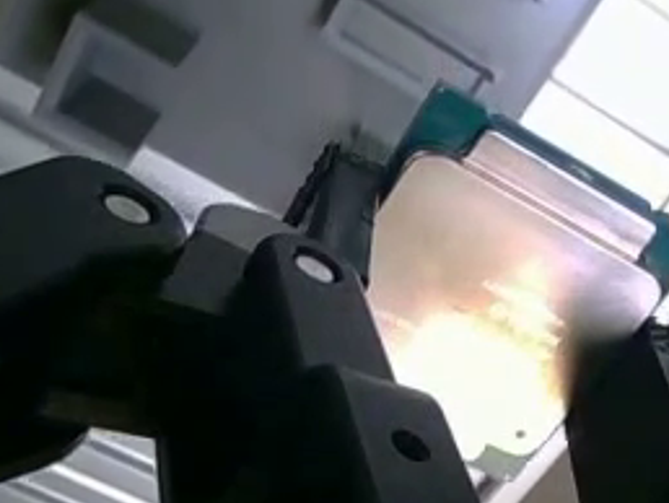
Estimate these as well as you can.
**What's the distance from my viewpoint to the spot at (182, 154)?**
Roughly 37.9 centimeters from the viewpoint.

**Please report the distance between the lens and the spot at (40, 286).**
That's 9.3 centimeters.

**How far away from the viewer does the spot at (302, 66) sit?**
About 35.8 centimeters.

**Find the depth of the spot at (423, 330).**
14.6 centimeters or so.

